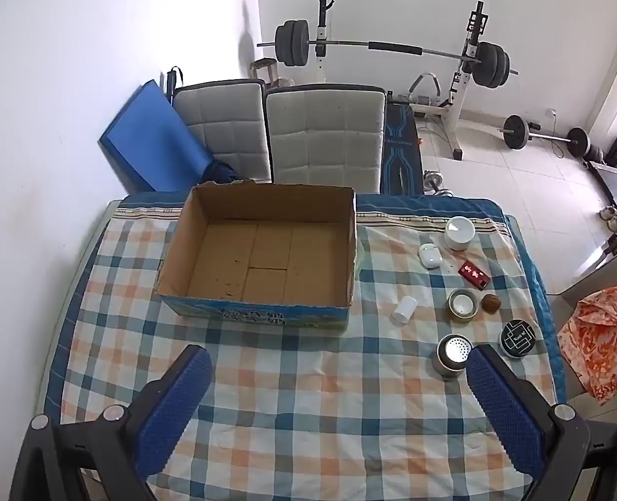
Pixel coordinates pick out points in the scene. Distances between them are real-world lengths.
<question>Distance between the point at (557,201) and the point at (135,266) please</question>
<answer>244.8 cm.</answer>
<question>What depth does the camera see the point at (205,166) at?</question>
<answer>113.4 cm.</answer>
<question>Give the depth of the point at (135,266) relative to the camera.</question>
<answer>64.3 cm.</answer>
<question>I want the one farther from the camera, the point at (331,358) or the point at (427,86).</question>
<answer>The point at (427,86).</answer>
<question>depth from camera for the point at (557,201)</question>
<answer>167.9 cm.</answer>
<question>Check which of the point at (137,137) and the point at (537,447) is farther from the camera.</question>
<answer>The point at (137,137).</answer>
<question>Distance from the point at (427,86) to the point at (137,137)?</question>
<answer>203.1 cm.</answer>
